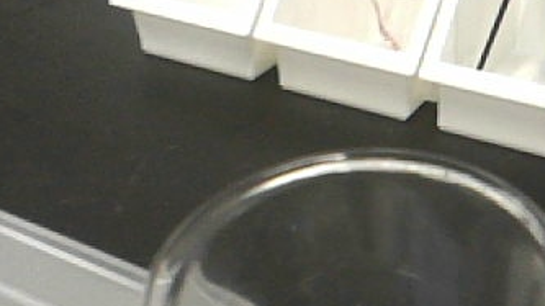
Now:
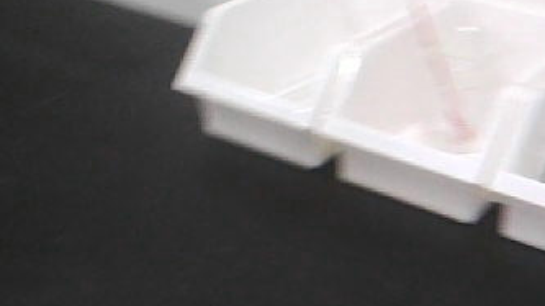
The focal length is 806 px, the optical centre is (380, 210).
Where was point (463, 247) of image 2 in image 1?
[401, 140]
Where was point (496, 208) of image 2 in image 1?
[431, 105]
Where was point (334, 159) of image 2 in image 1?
[271, 68]
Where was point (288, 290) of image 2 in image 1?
[237, 176]
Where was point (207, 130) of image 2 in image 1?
[142, 49]
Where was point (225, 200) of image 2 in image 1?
[167, 107]
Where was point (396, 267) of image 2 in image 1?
hidden
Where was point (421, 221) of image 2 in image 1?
[358, 118]
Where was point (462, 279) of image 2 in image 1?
hidden
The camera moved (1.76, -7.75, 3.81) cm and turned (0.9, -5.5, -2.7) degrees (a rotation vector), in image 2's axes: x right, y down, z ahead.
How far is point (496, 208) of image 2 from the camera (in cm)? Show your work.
In image 1: (431, 105)
Lens distortion: small
Without the rotation = (431, 105) rotated by (-0.9, 5.5, 2.7) degrees = (514, 121)
Parallax in y = 121 - 208 = -87 px
Pixels from centre = 121 - 210 = -89 px
Depth = (focal length · move down - pixels from centre · move ahead) / parallax = (806 · (-7.75) - (-89) · 3.81) / (-87) = (-6246.5 - (-339.09)) / (-87) = -5907.41 / (-87) = 67.9 cm
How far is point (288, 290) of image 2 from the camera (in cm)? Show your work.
In image 1: (237, 176)
Lens distortion: small
Without the rotation = (237, 176) rotated by (-0.9, 5.5, 2.7) degrees = (317, 184)
Parallax in y = 184 - 290 = -106 px
Pixels from centre = 184 - 210 = -26 px
Depth = (focal length · move down - pixels from centre · move ahead) / parallax = (806 · (-7.75) - (-26) · 3.81) / (-106) = (-6246.5 - (-99.06)) / (-106) = -6147.44 / (-106) = 58.0 cm
